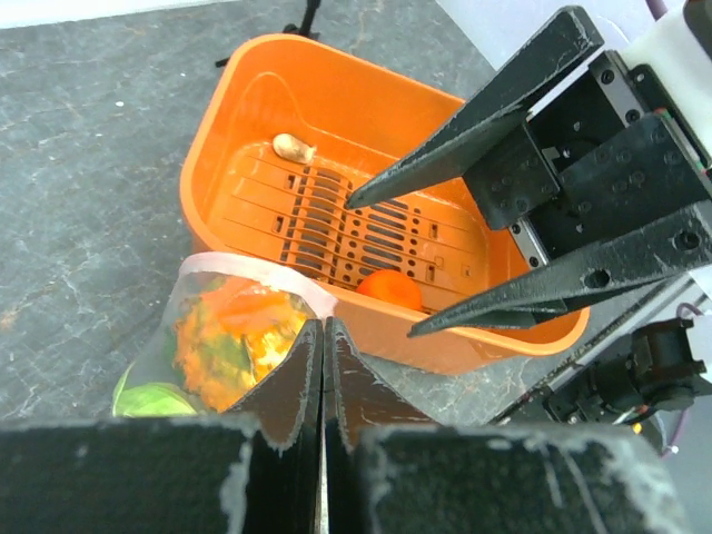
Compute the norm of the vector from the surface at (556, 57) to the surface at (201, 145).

28.1 centimeters

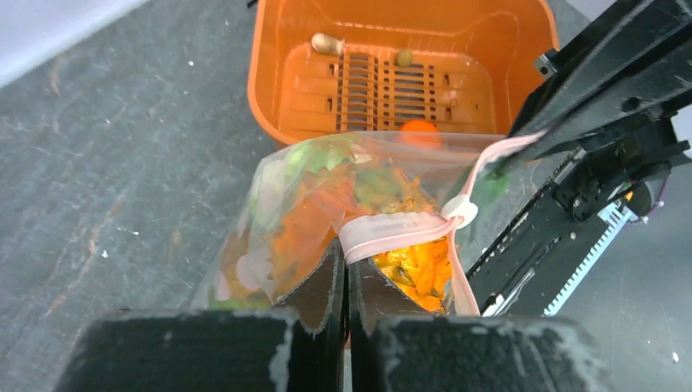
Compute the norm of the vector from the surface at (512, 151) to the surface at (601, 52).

6.9 centimeters

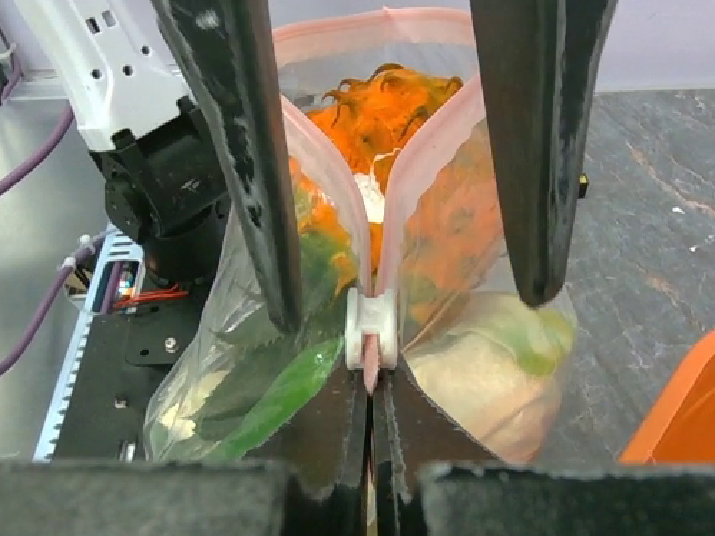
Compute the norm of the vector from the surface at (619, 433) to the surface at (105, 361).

36.9 centimeters

